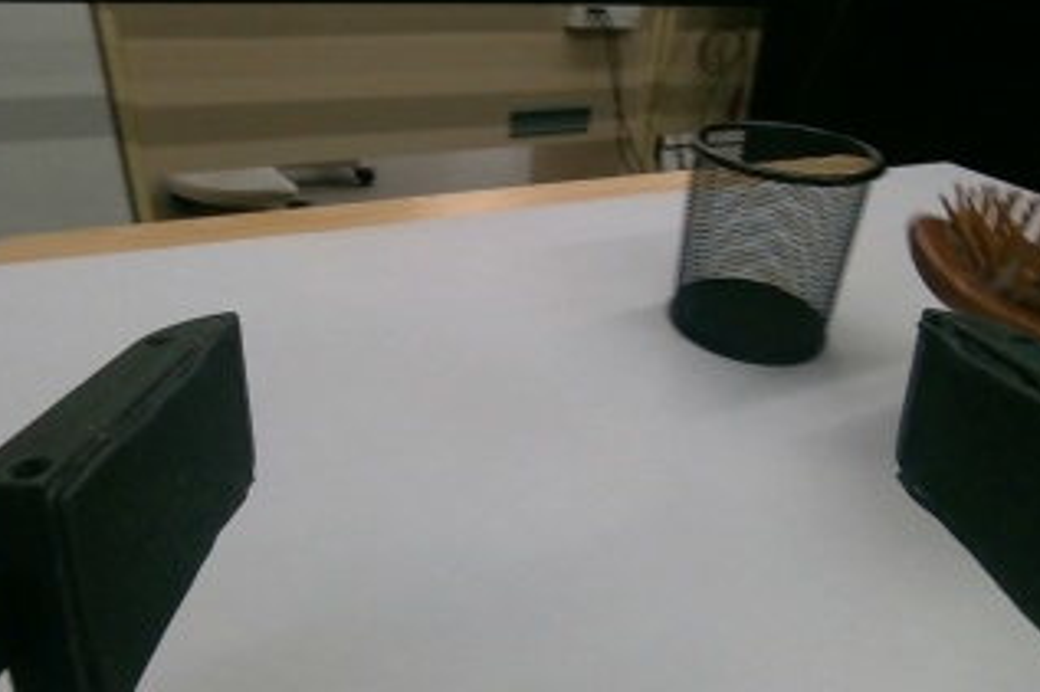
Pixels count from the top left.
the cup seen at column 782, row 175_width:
7.7 centimeters
